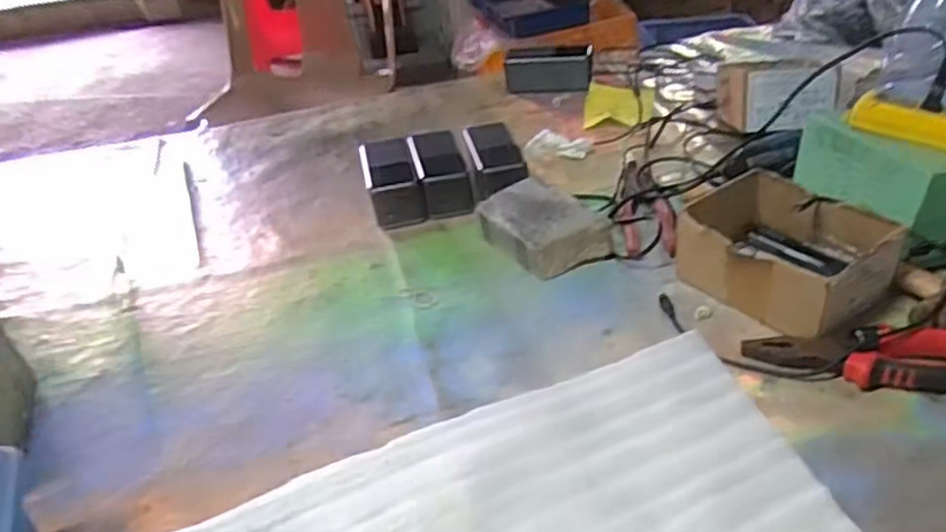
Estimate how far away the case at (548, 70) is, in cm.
107.9
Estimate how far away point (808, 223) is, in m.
0.61
